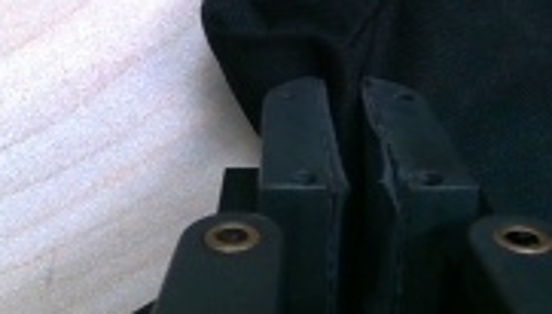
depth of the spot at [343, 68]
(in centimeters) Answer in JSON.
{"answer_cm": 9.8}
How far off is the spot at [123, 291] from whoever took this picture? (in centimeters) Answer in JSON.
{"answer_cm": 10.4}
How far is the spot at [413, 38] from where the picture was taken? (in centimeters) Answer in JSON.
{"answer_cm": 10.7}
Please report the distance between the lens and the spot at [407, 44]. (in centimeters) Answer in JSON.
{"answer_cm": 10.6}
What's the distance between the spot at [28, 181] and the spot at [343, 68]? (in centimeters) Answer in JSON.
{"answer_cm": 5.3}
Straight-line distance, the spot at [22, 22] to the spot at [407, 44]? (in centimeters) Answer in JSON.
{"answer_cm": 6.7}
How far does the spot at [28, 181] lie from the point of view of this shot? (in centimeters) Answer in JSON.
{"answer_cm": 10.7}
